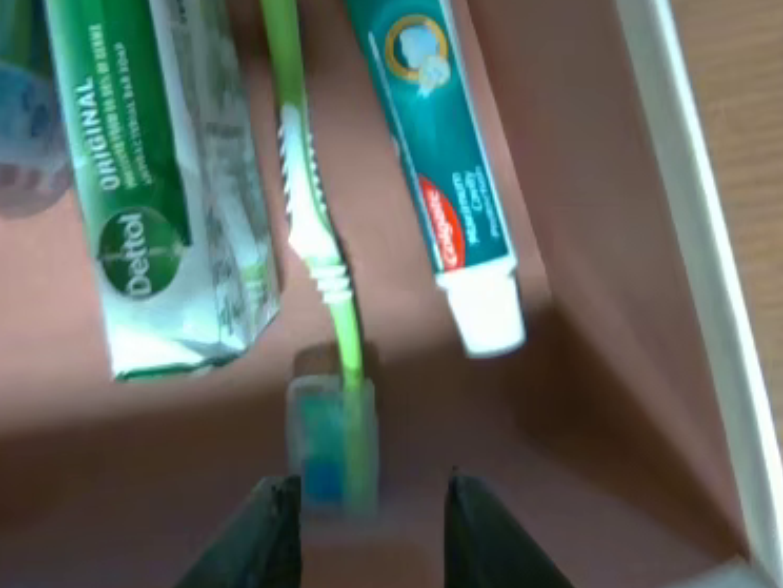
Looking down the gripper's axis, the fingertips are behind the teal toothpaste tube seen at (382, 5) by 0.104 m.
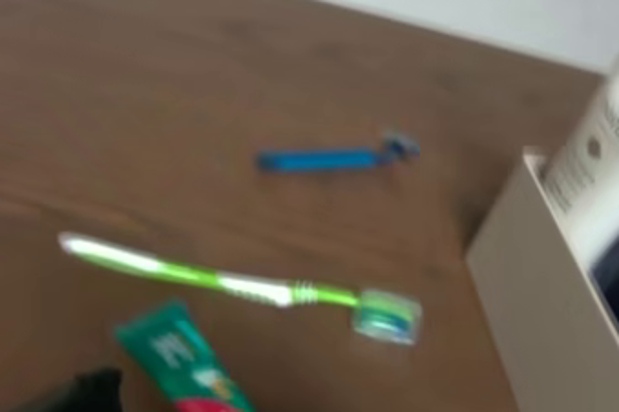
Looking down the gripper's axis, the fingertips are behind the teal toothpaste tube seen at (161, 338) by 0.149 m.
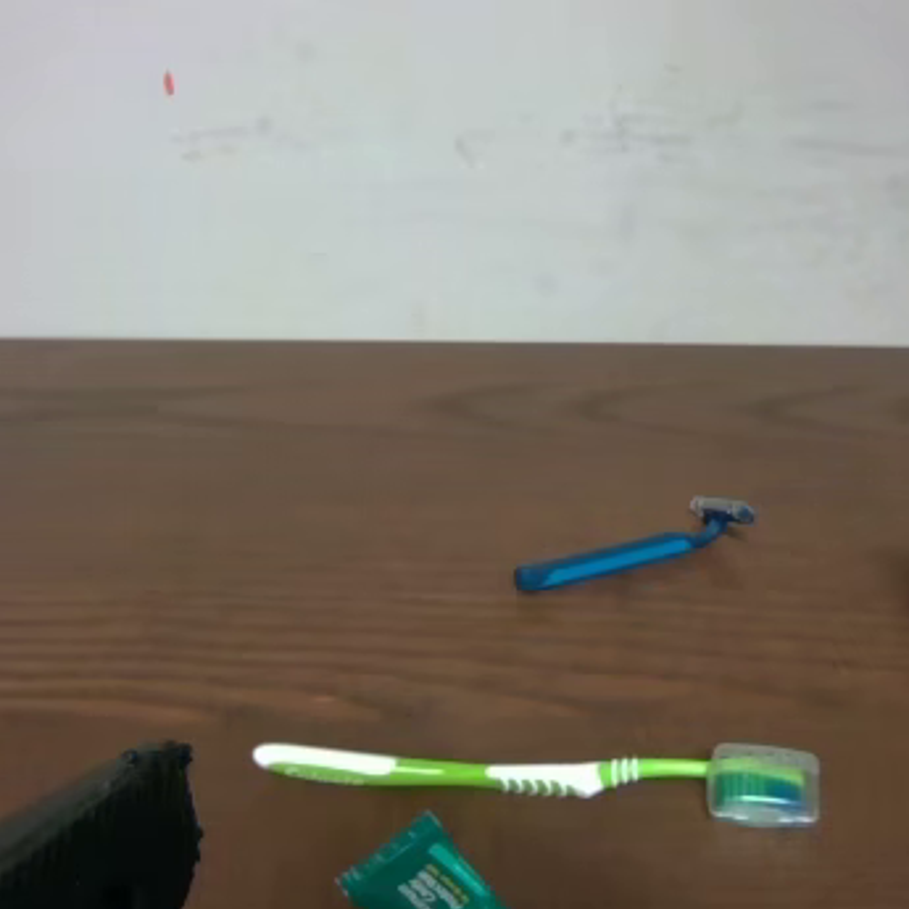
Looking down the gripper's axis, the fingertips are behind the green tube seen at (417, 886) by 0.100 m.
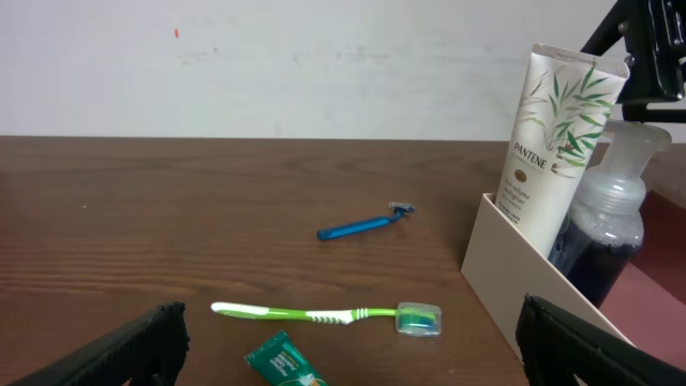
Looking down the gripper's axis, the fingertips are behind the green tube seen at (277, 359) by 0.101 m.
